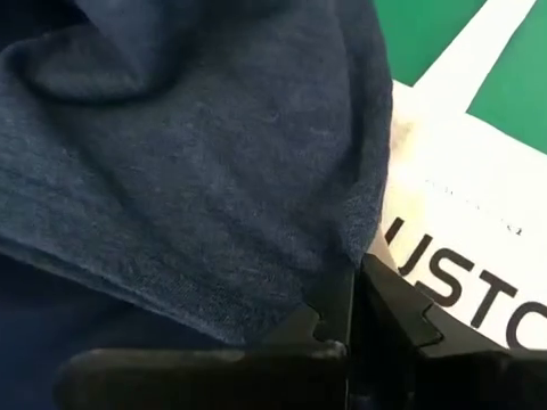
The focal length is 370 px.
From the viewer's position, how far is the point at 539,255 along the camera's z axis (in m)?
0.187

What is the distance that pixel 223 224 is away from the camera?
0.133 metres

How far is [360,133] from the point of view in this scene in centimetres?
14.3

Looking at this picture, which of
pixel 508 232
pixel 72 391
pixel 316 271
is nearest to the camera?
pixel 72 391

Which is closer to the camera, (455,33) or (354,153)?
(354,153)

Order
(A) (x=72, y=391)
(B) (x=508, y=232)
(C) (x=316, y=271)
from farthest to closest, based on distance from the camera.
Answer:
(B) (x=508, y=232)
(C) (x=316, y=271)
(A) (x=72, y=391)

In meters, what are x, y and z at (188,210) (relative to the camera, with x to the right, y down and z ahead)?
(-0.030, 0.002, 0.137)

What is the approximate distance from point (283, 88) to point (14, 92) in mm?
103

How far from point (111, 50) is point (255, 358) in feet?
0.520

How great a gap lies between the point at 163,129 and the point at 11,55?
68 mm

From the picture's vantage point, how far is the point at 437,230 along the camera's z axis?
203 millimetres

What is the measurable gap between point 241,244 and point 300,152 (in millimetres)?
42

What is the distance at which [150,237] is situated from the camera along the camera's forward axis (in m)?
0.134

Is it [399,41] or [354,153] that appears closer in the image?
[354,153]

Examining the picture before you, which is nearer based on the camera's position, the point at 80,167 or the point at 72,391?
the point at 72,391

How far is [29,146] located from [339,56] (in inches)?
4.80

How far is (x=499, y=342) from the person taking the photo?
0.183 meters

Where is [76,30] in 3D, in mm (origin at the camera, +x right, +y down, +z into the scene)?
(-82, -74, 163)

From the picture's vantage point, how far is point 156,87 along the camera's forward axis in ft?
0.511

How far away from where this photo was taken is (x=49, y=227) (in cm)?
13.4

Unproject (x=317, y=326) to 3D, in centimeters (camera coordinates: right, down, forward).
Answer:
(0.8, 2.1, 6.4)

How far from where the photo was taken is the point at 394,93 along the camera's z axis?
0.224 metres
